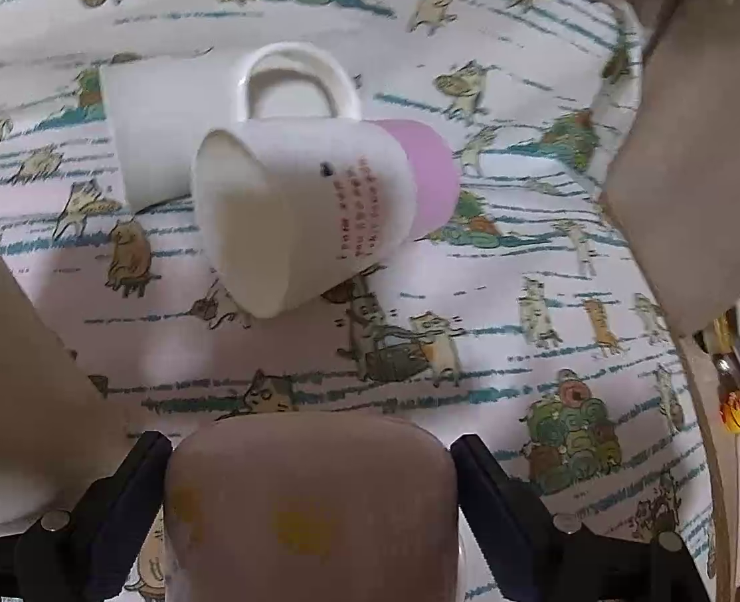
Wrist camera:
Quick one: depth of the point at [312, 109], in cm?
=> 17.1 centimeters, roughly.
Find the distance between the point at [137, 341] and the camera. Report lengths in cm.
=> Roughly 15.7 centimeters from the viewpoint.
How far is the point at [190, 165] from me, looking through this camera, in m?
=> Close to 0.161 meters.
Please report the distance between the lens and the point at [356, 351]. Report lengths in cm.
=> The camera is 18.3 centimeters from the point at [356, 351].
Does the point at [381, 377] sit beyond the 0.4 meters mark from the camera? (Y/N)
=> N
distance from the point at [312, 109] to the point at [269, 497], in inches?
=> Roughly 6.3 inches in a straight line.
